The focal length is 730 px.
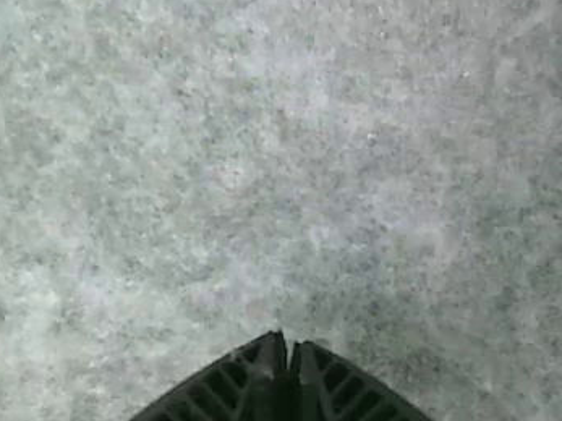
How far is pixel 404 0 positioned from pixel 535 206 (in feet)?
0.15

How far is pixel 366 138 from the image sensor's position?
13.7cm

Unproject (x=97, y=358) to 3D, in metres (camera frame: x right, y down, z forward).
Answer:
(-0.033, 0.027, 0.136)

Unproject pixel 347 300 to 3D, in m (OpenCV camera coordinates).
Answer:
(0.012, 0.017, 0.133)

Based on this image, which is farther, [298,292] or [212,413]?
[298,292]

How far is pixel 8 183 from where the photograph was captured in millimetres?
142

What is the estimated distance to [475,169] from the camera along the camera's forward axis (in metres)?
0.13

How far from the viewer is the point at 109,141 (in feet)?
0.47

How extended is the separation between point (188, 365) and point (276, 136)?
0.149ft

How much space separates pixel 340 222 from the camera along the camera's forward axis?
135mm

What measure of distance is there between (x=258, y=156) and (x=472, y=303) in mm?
48

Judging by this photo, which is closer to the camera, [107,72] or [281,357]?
[281,357]

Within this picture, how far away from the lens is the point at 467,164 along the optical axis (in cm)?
13.5

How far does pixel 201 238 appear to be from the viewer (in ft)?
0.45

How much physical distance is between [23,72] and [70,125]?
14 millimetres

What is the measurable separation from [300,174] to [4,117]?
57mm

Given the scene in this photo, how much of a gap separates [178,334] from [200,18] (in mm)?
60

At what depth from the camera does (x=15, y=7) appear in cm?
14.7

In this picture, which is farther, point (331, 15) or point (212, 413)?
point (331, 15)

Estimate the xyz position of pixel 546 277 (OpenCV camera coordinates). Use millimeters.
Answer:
(49, 12, 131)

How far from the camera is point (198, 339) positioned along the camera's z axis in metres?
0.14
